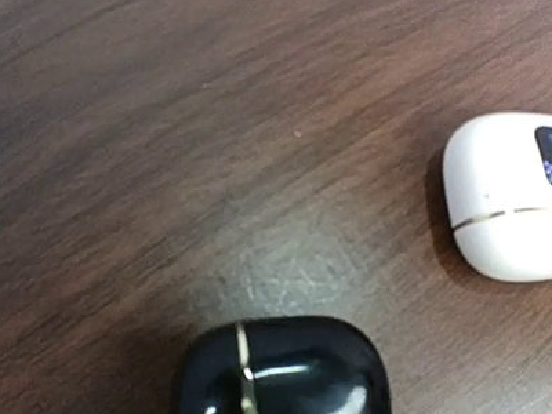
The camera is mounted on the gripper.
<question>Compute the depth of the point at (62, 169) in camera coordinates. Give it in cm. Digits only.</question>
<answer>11.3</answer>
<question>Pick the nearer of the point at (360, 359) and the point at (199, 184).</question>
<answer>point at (360, 359)</answer>
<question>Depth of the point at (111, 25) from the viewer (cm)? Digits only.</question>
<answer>12.8</answer>
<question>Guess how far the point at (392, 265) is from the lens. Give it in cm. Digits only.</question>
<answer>11.5</answer>
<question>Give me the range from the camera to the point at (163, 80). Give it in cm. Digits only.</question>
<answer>12.4</answer>
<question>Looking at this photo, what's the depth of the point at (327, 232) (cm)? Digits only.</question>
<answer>11.6</answer>
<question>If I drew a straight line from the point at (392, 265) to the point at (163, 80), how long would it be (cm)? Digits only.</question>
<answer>7.9</answer>
